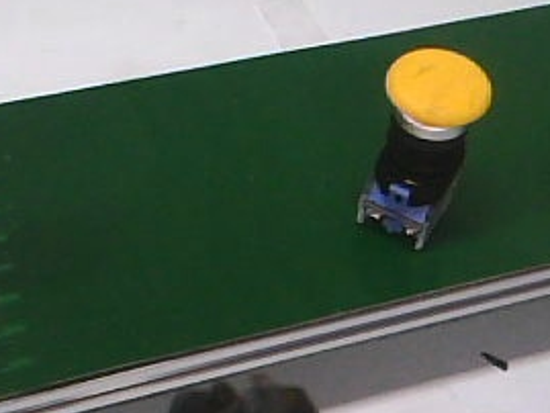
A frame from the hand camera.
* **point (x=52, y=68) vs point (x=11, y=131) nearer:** Point (x=11, y=131)
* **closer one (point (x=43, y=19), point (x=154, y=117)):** Point (x=154, y=117)
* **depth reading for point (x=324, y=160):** 432 mm
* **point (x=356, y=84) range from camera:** 465 mm
